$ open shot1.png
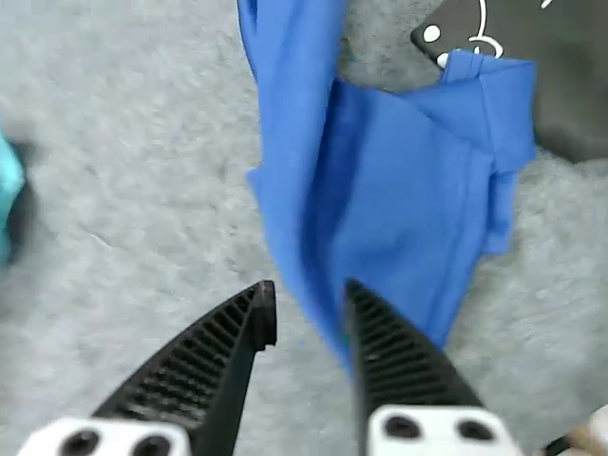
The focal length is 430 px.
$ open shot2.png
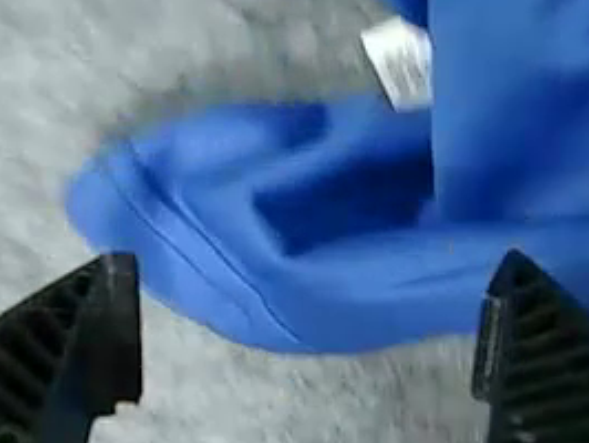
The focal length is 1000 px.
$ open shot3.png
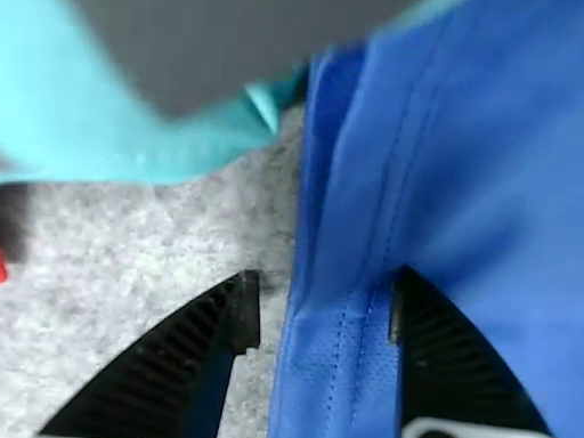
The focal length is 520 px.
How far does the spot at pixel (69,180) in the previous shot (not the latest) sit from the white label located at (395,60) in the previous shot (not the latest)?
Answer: Roughly 0.067 m in a straight line.
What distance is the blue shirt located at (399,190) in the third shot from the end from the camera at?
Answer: Maybe 0.256 m.
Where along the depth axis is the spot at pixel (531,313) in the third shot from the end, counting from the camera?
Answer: About 0.254 m from the camera.
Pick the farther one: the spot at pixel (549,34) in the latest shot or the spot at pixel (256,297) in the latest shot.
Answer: The spot at pixel (256,297) in the latest shot lies farther out.
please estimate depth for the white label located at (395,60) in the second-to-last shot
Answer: About 0.194 m.
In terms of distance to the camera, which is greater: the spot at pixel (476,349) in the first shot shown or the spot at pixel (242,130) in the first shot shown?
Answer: The spot at pixel (242,130) in the first shot shown is more distant.
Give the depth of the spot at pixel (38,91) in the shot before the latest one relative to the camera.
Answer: Looks like 0.189 m.
